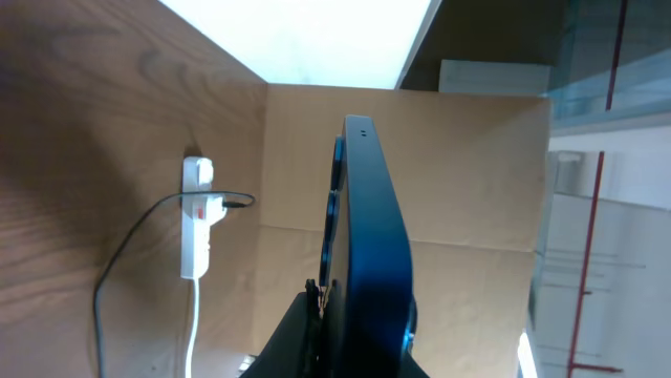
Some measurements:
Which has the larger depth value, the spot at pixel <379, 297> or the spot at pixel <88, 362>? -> The spot at pixel <88, 362> is the farther one.
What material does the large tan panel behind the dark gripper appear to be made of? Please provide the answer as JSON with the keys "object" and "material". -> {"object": "large tan panel", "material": "cardboard"}
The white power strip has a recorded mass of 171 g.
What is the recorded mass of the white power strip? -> 171 g
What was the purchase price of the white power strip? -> The price of the power strip cannot be determined from the photo.
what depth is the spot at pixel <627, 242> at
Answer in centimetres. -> The spot at pixel <627, 242> sits about 291.9 centimeters away.
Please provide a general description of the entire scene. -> A dark gripper extends into the view in front of a tan cardboard panel. To the left, a white power strip with a plug and cables rests on a brown, wood-grained surface. On the right, red pipe-like lines are visible against a pale background.
